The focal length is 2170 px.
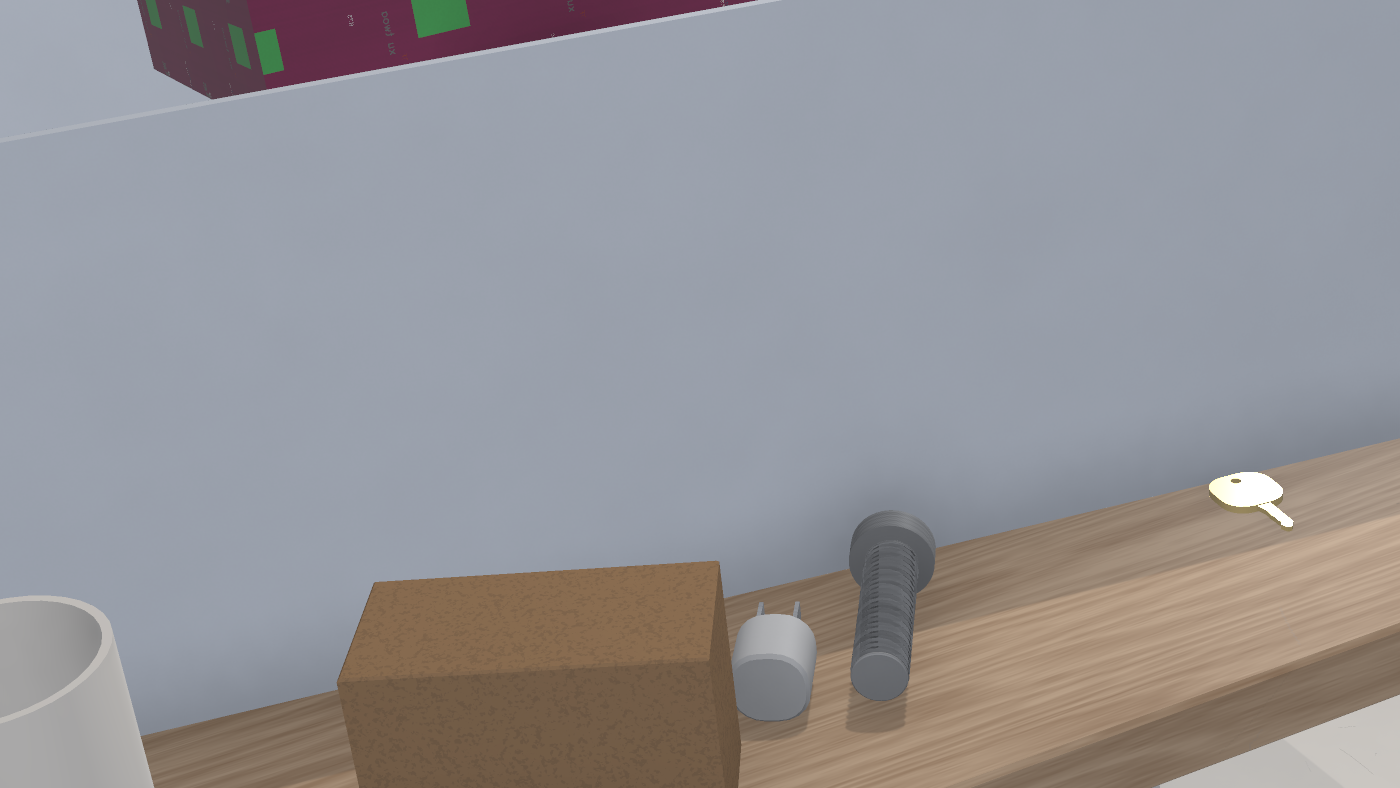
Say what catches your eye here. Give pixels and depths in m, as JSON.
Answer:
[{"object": "plug", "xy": [774, 666], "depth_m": 0.720}, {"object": "bolt", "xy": [887, 598], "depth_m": 0.747}]

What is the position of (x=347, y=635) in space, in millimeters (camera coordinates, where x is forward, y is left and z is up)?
(771, 125, -86)

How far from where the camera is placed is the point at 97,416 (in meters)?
0.714

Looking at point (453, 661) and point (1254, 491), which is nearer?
point (453, 661)

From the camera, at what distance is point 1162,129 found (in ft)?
2.546

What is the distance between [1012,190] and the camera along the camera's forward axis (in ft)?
2.525

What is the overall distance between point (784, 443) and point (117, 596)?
239mm

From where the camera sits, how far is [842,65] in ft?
2.407

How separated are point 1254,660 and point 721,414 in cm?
20.2

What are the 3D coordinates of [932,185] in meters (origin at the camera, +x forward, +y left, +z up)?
(0.761, -0.081, 0.073)

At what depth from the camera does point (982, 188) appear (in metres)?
0.766

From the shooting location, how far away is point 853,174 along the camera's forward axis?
2.464ft

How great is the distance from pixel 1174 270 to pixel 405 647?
323 mm

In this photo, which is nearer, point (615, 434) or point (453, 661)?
point (453, 661)

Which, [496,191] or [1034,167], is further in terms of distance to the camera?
[1034,167]

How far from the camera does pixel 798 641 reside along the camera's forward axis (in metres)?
0.729

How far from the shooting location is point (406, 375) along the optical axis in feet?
2.417

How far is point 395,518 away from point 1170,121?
1.012 feet
